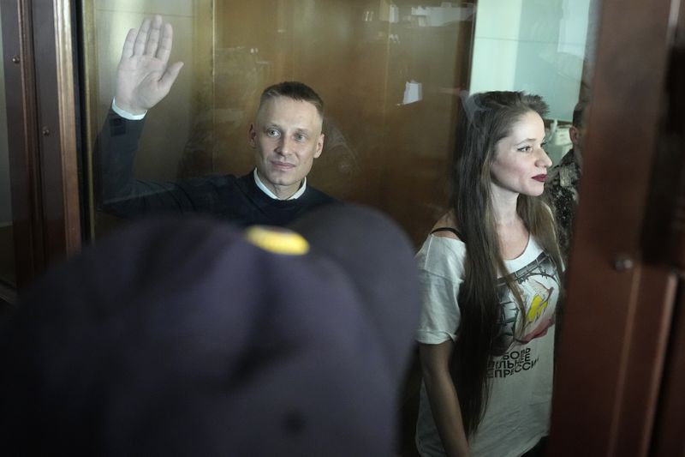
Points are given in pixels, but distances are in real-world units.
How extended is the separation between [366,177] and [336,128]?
0.09 meters

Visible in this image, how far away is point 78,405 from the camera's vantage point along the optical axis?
1.11 feet

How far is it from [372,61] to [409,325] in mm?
554

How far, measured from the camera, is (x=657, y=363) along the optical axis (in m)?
0.58

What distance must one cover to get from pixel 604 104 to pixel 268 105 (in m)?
0.56

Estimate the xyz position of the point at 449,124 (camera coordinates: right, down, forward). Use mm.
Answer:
(134, -129, 837)

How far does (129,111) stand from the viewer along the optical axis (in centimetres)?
116

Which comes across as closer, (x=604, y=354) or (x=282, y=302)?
(x=282, y=302)

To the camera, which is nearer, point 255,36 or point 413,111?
point 413,111

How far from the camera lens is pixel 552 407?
0.66 metres

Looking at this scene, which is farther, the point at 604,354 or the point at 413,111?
the point at 413,111

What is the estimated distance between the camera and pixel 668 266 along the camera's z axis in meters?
0.56

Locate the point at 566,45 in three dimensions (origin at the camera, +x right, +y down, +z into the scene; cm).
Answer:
(23, -19, 69)

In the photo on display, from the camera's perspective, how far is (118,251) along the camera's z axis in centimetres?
36

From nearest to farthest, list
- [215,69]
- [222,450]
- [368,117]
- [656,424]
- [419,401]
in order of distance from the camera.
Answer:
[222,450] < [656,424] < [419,401] < [368,117] < [215,69]

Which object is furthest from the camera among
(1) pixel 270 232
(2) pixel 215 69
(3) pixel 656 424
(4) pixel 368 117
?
(2) pixel 215 69

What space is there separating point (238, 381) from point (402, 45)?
25.8 inches

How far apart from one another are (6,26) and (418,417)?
3.33 ft

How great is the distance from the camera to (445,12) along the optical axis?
84cm

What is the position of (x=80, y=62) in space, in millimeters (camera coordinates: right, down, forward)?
(-460, -291, 1178)

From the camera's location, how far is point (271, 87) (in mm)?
1026

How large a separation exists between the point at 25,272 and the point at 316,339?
116 cm

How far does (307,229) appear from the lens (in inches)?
19.2
